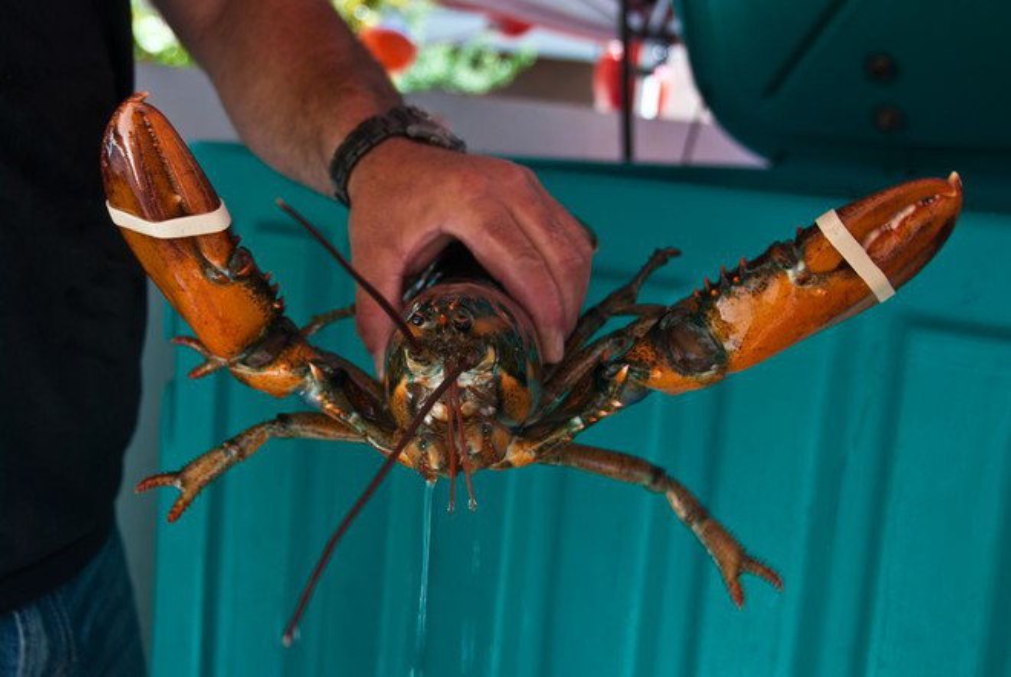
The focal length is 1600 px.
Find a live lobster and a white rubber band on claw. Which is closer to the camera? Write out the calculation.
Live lobster: pixel (487, 334), depth ≈ 83.5 cm
White rubber band on claw: pixel (173, 224), depth ≈ 75.8 cm
Comparison: 75.8 < 83.5
Answer: white rubber band on claw
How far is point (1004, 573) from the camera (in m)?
0.97
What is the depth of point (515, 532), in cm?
116.5
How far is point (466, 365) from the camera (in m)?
0.82
